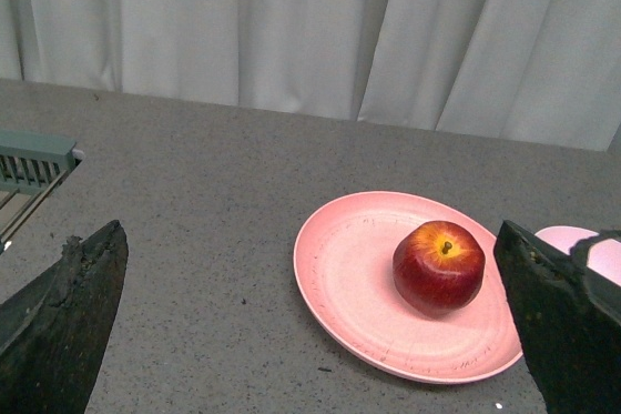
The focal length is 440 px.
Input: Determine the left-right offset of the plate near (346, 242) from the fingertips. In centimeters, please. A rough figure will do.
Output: right 8 cm
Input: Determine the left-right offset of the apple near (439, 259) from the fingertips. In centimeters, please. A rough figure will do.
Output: right 14 cm
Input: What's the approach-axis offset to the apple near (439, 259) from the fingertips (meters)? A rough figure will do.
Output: 0.21 m
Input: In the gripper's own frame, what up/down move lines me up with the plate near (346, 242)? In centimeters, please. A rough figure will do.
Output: down 26 cm
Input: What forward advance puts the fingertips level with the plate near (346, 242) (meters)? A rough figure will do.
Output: 0.29 m
